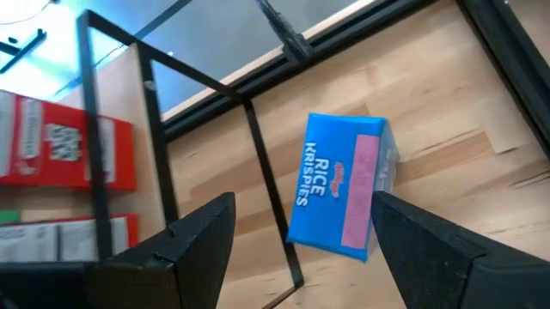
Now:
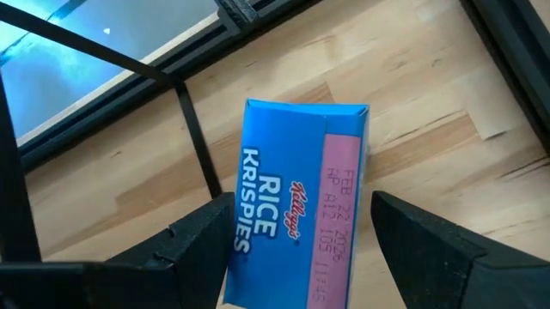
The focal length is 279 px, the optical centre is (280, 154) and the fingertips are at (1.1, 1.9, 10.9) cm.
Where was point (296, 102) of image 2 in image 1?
[342, 115]
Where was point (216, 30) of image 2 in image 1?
[280, 61]
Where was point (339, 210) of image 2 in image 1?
[365, 181]
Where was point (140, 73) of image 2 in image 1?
[220, 92]
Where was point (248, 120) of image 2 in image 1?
[310, 125]
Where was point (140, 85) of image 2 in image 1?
[217, 102]
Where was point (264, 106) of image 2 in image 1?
[321, 116]
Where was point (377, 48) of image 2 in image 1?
[409, 78]
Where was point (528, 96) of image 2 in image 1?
[535, 119]
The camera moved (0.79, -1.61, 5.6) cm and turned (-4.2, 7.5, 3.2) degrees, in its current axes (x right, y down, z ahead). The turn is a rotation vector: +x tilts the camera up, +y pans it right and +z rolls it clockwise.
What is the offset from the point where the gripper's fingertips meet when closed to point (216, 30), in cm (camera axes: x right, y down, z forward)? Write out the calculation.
Same point in image 1: (280, 61)
Lens distortion: small
With the camera's turn undone = (280, 61) rotated by (4.2, -7.5, -3.2) degrees = (237, 38)
Parallax in x = 237 - 216 = 21 px
Pixels from centre = 237 - 280 = -43 px
Depth = (focal length · move right - pixels from centre · move ahead) / parallax = (279 · 0.79 - (-43) · 5.6) / 21 = (220.41 - (-240.8)) / 21 = 461.21 / 21 = 22.0 cm
Right of the camera = (x - centre x) · depth / focal length = (216 - 280) · 22.0 / 279 = -5.0 cm
Down from the camera = (y - centre y) · depth / focal length = (30 - 154) · 22.0 / 279 = -9.8 cm
Offset = (right, down, depth) - fingertips = (-5.0, -9.8, 22.0) - (1.1, 1.9, 10.9) = (-6.1, -11.7, 11.1) cm
Would closing now pinch that exact spot? no
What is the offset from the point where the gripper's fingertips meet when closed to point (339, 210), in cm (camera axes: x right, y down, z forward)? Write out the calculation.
Same point in image 1: (365, 181)
Lens distortion: small
With the camera's turn undone = (365, 181) rotated by (4.2, -7.5, -3.2) degrees = (327, 156)
Parallax in y = 156 - 210 = -54 px
Pixels from centre = 156 - 154 = 2 px
Depth = (focal length · move down - pixels from centre · move ahead) / parallax = (279 · (-1.61) - 2 · 5.6) / (-54) = (-449.19 - 11.2) / (-54) = -460.39 / (-54) = 8.5 cm
Right of the camera = (x - centre x) · depth / focal length = (339 - 280) · 8.5 / 279 = 1.8 cm
Down from the camera = (y - centre y) · depth / focal length = (210 - 154) · 8.5 / 279 = 1.7 cm
Offset = (right, down, depth) - fingertips = (1.8, 1.7, 8.5) - (1.1, 1.9, 10.9) = (0.7, -0.2, -2.4) cm
Would closing now pinch that exact spot? yes
